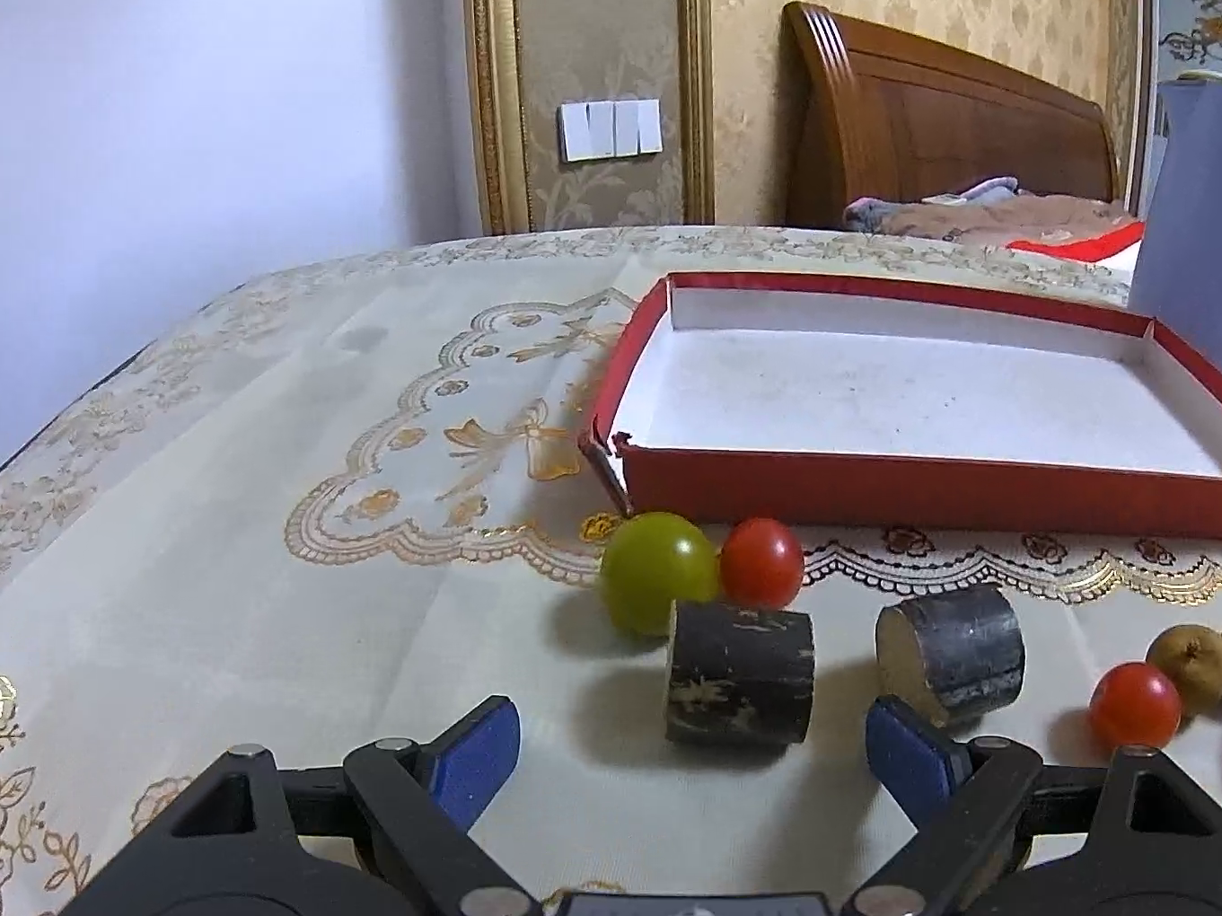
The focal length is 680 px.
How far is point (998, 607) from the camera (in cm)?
15.7
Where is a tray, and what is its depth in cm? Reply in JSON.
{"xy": [787, 395], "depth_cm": 31.4}
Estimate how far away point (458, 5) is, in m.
0.64
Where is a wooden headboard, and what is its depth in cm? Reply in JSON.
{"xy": [907, 116], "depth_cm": 117.4}
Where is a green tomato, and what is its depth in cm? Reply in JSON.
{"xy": [657, 561], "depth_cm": 18.1}
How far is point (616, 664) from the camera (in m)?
0.19
